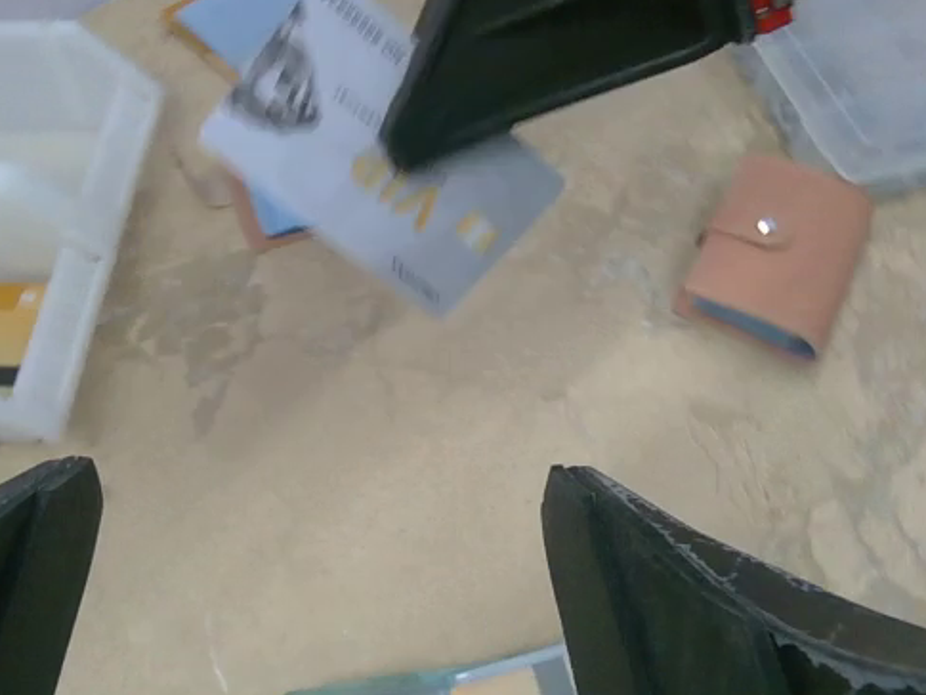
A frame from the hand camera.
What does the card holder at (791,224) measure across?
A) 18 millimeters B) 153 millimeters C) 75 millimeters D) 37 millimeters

C

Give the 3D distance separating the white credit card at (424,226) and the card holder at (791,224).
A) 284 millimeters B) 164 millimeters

A

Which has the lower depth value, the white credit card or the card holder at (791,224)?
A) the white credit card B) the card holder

A

